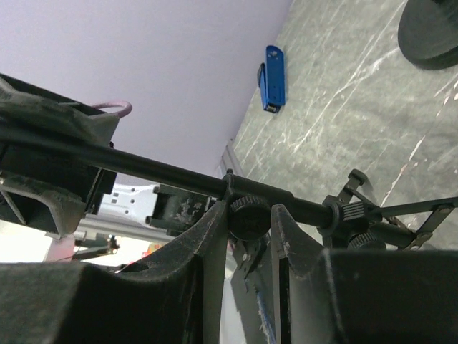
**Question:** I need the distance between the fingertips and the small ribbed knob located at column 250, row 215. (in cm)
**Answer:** 0.6 cm

